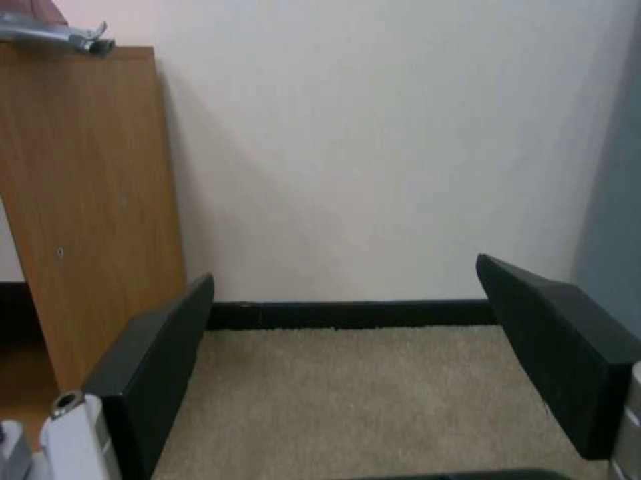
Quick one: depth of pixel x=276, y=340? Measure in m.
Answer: 0.698 meters
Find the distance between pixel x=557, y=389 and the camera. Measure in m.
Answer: 0.085 meters
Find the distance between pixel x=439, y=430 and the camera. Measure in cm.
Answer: 53.9 centimeters
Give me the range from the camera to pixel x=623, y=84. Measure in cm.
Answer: 57.4 centimeters
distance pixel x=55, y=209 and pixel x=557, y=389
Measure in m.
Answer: 0.426 meters
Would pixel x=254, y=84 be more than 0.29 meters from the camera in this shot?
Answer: Yes
